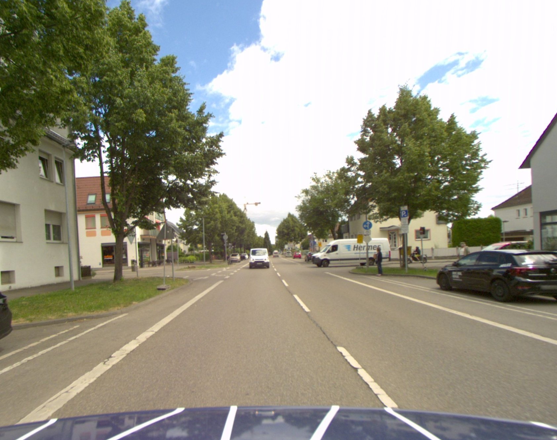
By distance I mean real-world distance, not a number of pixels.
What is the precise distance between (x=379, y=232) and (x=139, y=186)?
2978 centimetres

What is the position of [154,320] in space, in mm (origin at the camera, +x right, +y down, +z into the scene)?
(-3230, 2583, 7179)

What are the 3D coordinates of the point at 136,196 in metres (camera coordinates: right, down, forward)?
(-7.33, -1.20, 14.71)

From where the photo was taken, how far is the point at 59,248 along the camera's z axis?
1441 cm

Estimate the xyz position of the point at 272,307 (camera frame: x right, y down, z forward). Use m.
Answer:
(-0.21, 2.67, 9.01)

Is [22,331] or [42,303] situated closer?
[22,331]

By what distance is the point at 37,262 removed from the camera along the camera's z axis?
41.7 feet

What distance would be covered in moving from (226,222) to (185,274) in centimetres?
1831

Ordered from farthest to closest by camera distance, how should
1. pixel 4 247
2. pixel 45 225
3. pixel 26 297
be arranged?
1. pixel 45 225
2. pixel 4 247
3. pixel 26 297

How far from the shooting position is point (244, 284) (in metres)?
15.7

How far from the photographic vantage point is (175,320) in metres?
7.10

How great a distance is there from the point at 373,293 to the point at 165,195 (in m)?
11.0

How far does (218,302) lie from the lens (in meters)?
9.89

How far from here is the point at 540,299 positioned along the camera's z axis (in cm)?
841

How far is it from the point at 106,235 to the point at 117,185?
19.7m

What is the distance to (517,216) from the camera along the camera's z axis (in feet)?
148

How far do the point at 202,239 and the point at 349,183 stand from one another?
2255 cm

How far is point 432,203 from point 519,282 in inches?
469

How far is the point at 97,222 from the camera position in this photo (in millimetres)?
31653

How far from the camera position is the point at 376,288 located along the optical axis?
13353 mm

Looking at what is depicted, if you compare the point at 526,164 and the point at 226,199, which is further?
the point at 226,199

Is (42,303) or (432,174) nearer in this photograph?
(42,303)

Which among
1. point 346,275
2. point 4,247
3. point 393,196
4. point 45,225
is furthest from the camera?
point 346,275
